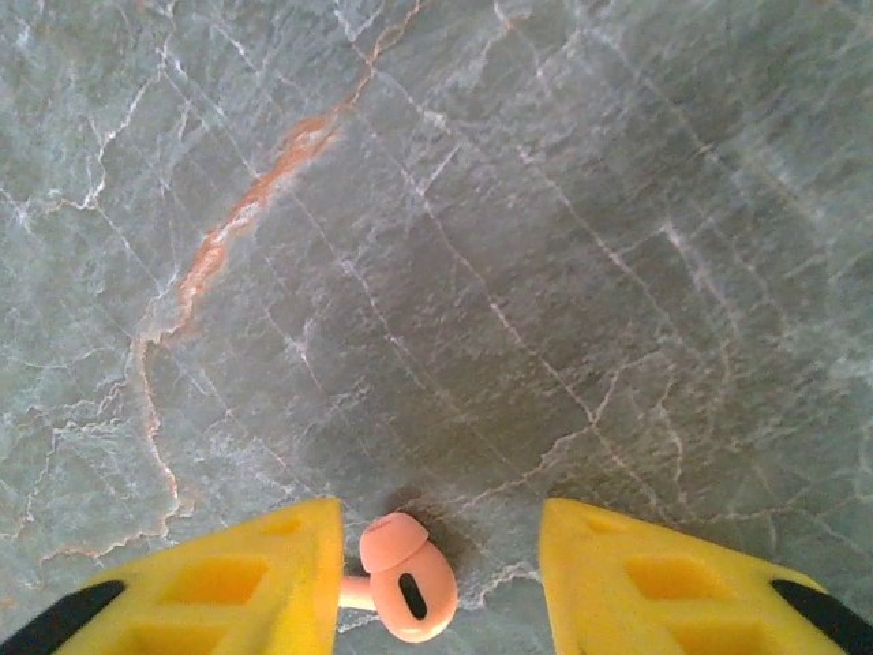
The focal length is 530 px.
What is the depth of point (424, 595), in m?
0.095
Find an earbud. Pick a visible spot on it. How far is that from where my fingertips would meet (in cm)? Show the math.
Where the fingertips would meet: at (444, 523), depth ≈ 9.3 cm
Earbud: at (411, 587), depth ≈ 9.6 cm
Ahead = object depth − fingertip depth = 9.6 − 9.3 = 0.3 cm
Right of the fingertips ≈ -0.6 cm
Down from the fingertips ≈ 1.3 cm
Straight-line distance = √(ahead² + right² + down²) = √(0.3² + (-0.6)² + 1.3²) = 1.5 cm
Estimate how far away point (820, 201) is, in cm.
6.1
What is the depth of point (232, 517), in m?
0.128
